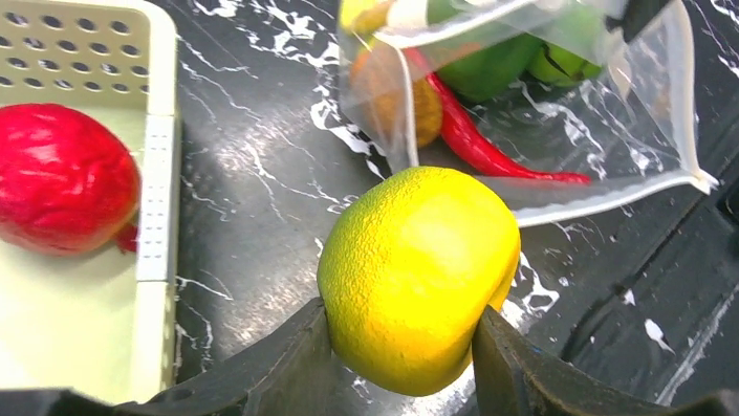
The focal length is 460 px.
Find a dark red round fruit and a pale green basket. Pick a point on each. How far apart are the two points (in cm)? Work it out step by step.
Dark red round fruit: at (55, 167), depth ≈ 20.0 cm
Pale green basket: at (72, 314), depth ≈ 24.7 cm
Offset in the image plane ≈ 7.7 cm
Depth offset = 24.7 − 20.0 = 4.7 cm
Total distance = √(offset in the image plane² + depth offset²) = √(7.7² + 4.7²) = 9.0 cm
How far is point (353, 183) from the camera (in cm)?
30.9
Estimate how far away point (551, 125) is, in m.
0.361
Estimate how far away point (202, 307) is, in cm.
26.5
